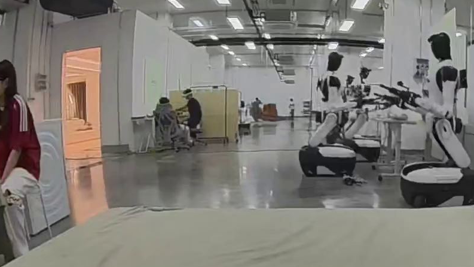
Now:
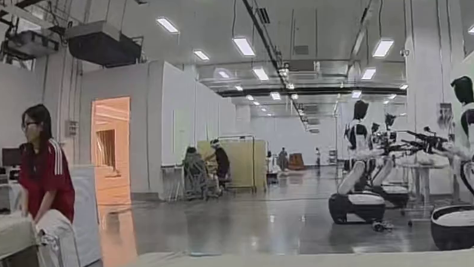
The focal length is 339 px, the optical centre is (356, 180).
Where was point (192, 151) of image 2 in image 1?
[164, 101]
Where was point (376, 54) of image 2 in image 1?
[355, 6]
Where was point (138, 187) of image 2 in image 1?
[108, 140]
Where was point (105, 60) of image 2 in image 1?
[76, 10]
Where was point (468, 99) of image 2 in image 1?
[444, 55]
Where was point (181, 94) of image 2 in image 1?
[153, 44]
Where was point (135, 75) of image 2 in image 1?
[106, 25]
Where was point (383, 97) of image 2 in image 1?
[360, 50]
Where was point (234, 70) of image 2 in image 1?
[208, 18]
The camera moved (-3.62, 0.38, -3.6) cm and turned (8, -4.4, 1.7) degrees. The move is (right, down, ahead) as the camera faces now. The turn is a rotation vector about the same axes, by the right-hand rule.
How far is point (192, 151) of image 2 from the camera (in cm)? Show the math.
Match in image 1: (164, 101)
Lens distortion: too large to triangulate
Estimated depth ≈ 664.3 cm
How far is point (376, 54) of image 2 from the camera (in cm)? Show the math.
Match in image 1: (355, 6)
Lens distortion: too large to triangulate
Estimated depth ≈ 798.6 cm
